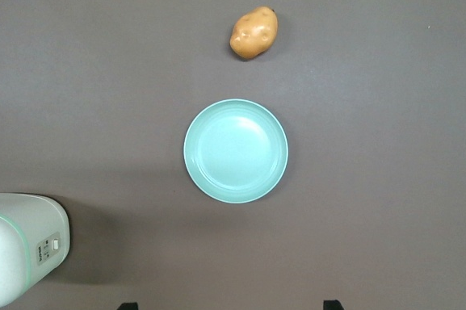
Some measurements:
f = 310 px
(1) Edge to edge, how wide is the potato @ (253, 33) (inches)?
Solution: ~3.6 in
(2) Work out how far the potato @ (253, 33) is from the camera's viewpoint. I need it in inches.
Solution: ~20.6 in
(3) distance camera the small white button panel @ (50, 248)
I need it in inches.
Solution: ~22.5 in
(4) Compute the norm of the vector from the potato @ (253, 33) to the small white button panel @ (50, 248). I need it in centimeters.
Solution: ~53.2 cm
